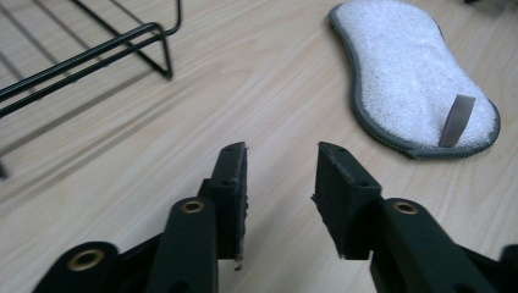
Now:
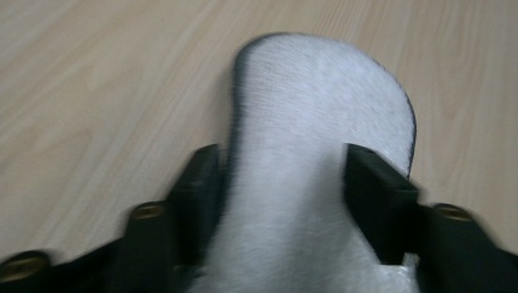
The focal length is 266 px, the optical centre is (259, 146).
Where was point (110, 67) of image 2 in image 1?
[266, 43]
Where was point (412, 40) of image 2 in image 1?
[480, 70]
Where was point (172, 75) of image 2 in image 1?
[302, 54]
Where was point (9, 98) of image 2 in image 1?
[210, 46]
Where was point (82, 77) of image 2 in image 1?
[250, 44]
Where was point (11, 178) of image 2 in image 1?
[207, 82]
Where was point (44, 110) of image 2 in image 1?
[227, 55]
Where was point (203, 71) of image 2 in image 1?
[322, 56]
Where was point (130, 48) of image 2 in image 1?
[278, 36]
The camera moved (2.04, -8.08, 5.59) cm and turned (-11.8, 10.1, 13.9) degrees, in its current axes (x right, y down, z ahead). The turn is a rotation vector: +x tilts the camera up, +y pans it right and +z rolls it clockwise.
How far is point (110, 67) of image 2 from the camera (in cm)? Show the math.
In image 1: (266, 43)
Lens distortion: small
With the camera's turn undone = (266, 43) rotated by (11.8, -10.1, -13.9) degrees = (181, -21)
Parallax in y = -21 − 67 = -88 px
Pixels from centre = -21 − 146 = -167 px
Depth = (focal length × move down − pixels from centre × move ahead) / parallax = (266 × (-8.08) − (-167) × 5.59) / (-88) = (-2149.28 − (-933.53)) / (-88) = -1215.75 / (-88) = 13.8 cm
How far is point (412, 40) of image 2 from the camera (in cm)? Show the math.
In image 1: (480, 70)
Lens distortion: small
With the camera's turn undone = (480, 70) rotated by (11.8, -10.1, -13.9) degrees = (398, -27)
Parallax in y = -27 − 40 = -67 px
Pixels from centre = -27 − 146 = -173 px
Depth = (focal length × move down − pixels from centre × move ahead) / parallax = (266 × (-8.08) − (-173) × 5.59) / (-67) = (-2149.28 − (-967.07)) / (-67) = -1182.21 / (-67) = 17.6 cm
